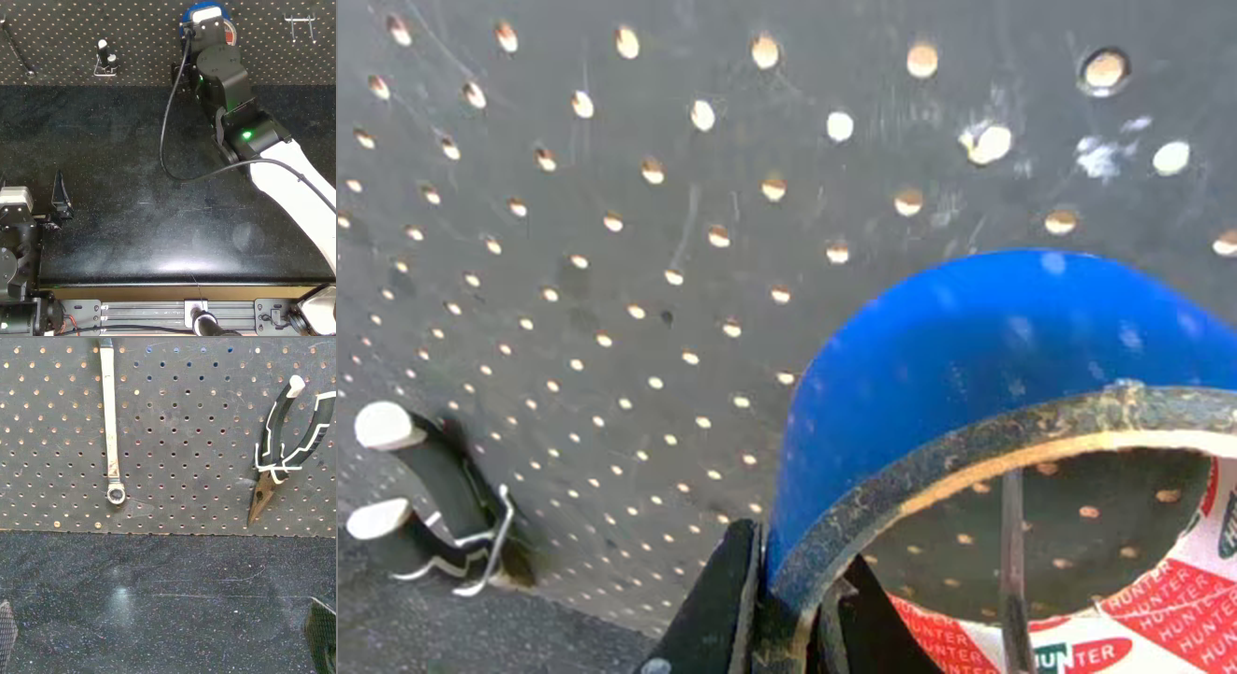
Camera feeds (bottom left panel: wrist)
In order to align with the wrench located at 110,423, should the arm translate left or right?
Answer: Left.
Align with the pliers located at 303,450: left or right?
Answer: Right.
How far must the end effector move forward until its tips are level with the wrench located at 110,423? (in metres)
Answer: Approx. 0.247m.
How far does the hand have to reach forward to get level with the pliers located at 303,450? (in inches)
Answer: Approx. 8.6in.
